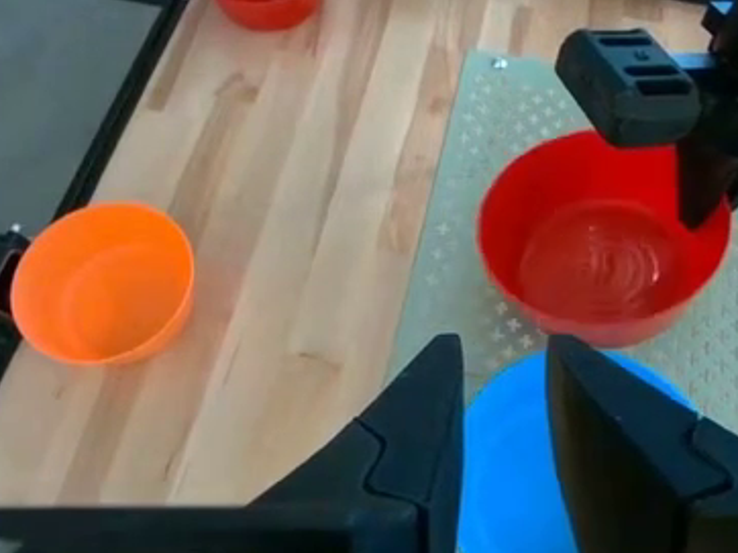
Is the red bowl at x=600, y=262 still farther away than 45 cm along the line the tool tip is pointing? Nope.
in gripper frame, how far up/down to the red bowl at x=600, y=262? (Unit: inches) down by 2.8
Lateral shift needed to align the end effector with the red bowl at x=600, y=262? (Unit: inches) right by 2.6
